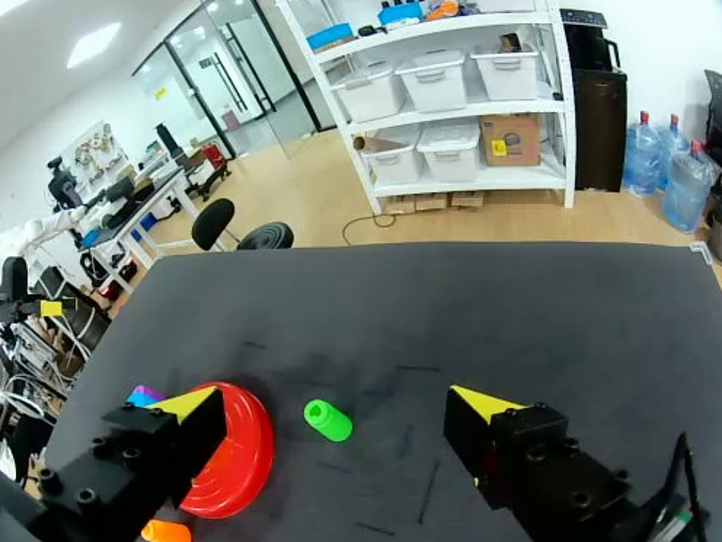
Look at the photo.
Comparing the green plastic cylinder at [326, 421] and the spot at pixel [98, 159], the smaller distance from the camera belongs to the green plastic cylinder at [326, 421].
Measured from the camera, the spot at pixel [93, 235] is 63.5 in away.
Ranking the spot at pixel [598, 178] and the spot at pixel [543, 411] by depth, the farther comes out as the spot at pixel [598, 178].
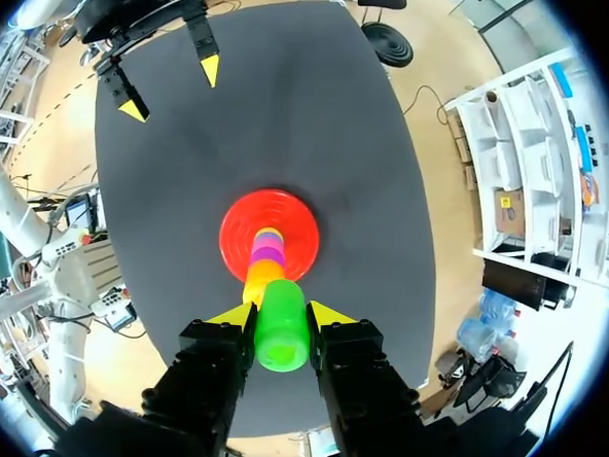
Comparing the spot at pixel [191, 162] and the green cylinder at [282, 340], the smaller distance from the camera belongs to the green cylinder at [282, 340].
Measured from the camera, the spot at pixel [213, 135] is 13.5 in away.
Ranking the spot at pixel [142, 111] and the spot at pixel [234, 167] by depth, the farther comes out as the spot at pixel [234, 167].
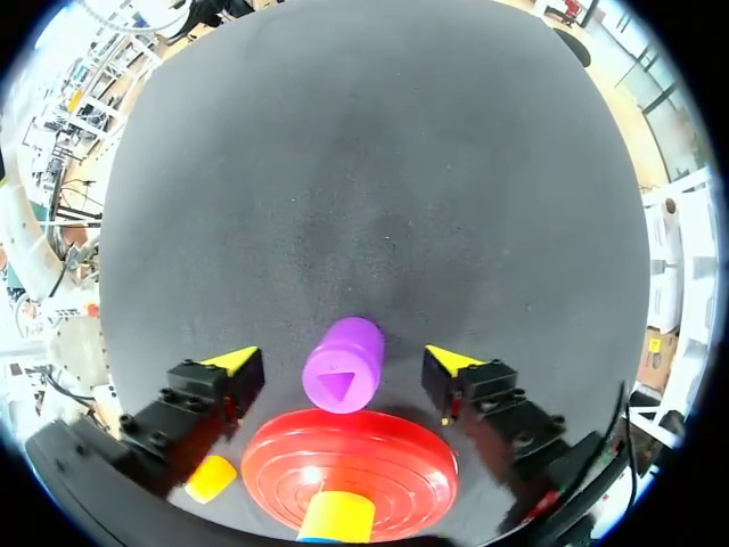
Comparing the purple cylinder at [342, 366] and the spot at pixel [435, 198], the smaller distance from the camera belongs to the purple cylinder at [342, 366].
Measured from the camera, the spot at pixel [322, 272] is 5.6 in away.
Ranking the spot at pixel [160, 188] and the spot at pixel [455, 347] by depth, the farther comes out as the spot at pixel [160, 188].
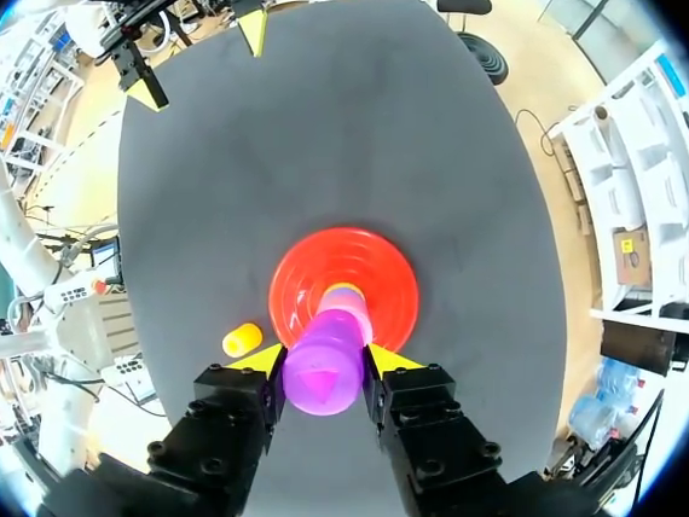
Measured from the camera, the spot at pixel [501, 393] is 11.2 in away.
